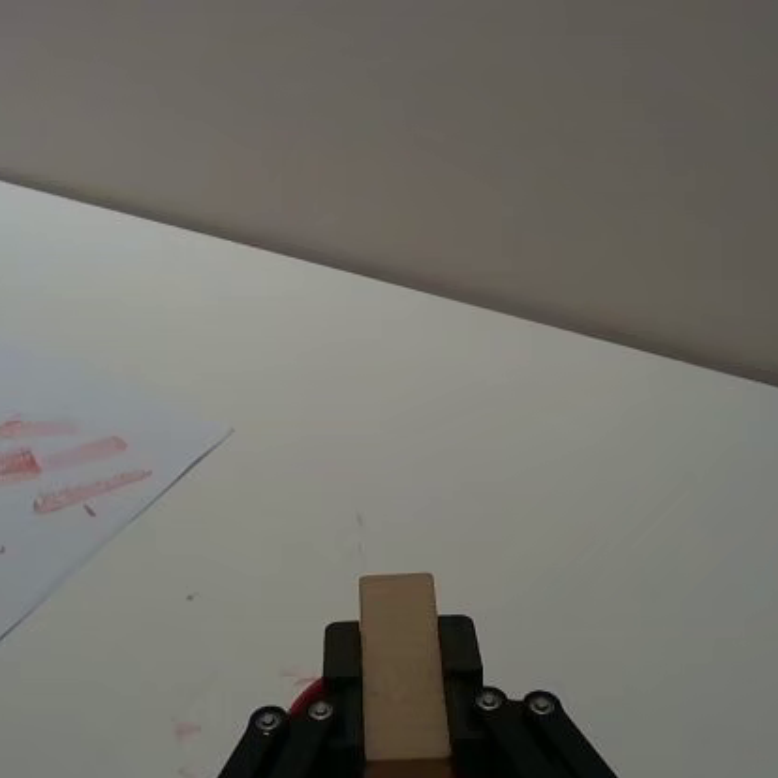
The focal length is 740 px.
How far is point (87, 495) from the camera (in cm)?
27.0
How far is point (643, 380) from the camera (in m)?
0.34
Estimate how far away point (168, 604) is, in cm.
23.4
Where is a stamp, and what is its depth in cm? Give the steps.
Pixel: (404, 681)
Endpoints: (363, 686), (441, 681)
Apparent size = √((441 - 363)² + (686 - 681)²) = 78 px
Real size ≈ 1.6 cm
Distance from the camera = focal length × real size / apparent size = 740 × 1.6 / 78 = 15.2 cm
